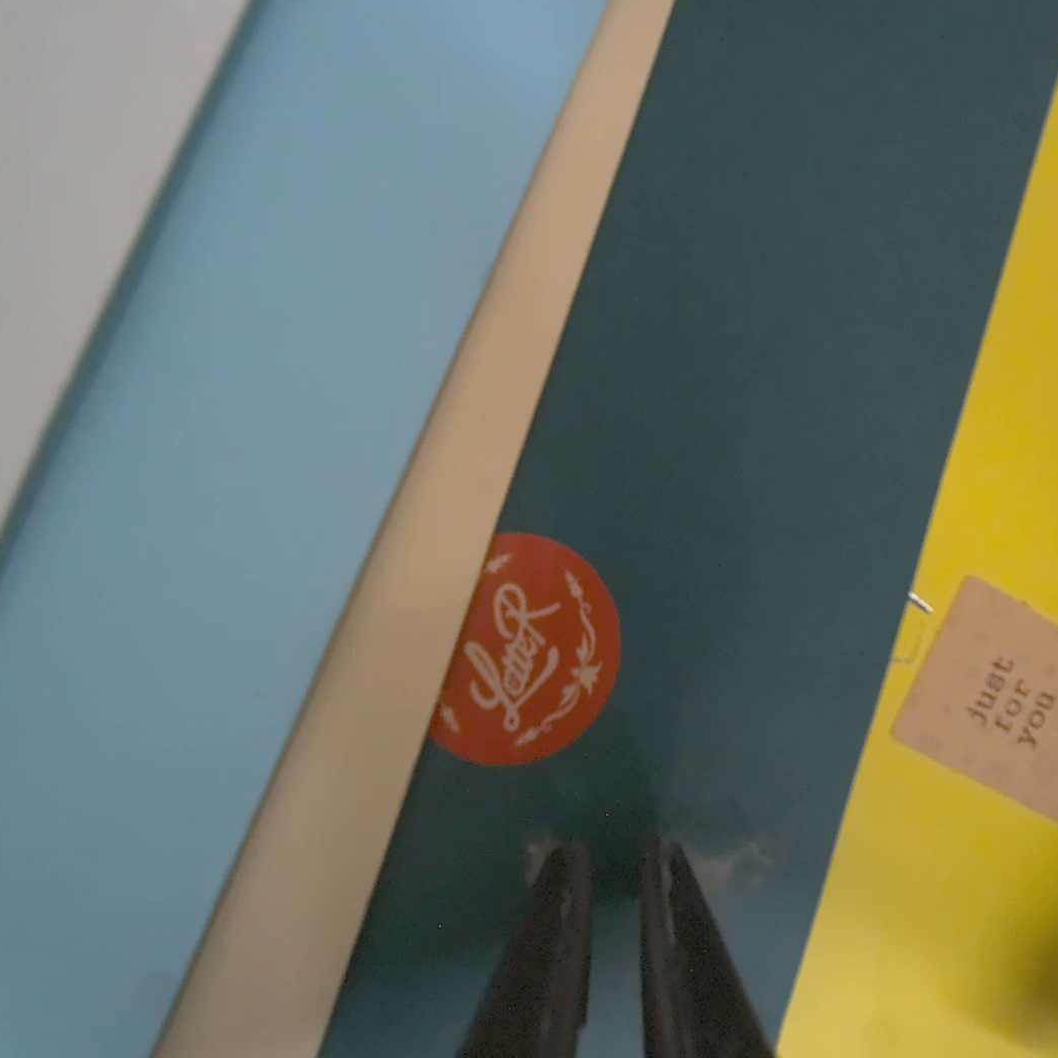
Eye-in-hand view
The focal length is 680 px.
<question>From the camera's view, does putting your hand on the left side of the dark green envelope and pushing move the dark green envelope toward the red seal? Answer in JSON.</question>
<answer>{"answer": "no"}</answer>
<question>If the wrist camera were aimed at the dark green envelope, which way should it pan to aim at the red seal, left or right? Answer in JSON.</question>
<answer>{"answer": "left"}</answer>
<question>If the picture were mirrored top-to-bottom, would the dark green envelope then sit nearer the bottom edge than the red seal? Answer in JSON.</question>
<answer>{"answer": "yes"}</answer>
